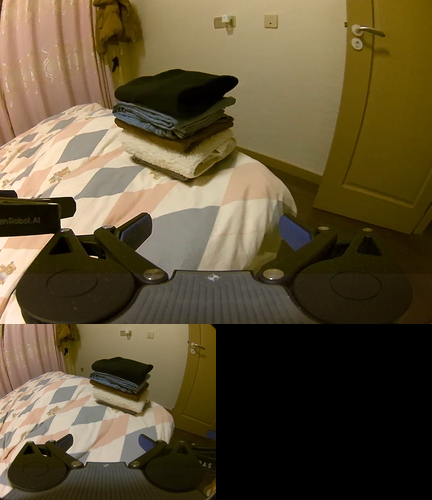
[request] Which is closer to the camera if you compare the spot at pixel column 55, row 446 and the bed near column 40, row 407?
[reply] spot at pixel column 55, row 446
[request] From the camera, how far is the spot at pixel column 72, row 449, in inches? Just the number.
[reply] 12.5
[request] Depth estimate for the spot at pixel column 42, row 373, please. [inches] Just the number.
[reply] 59.4
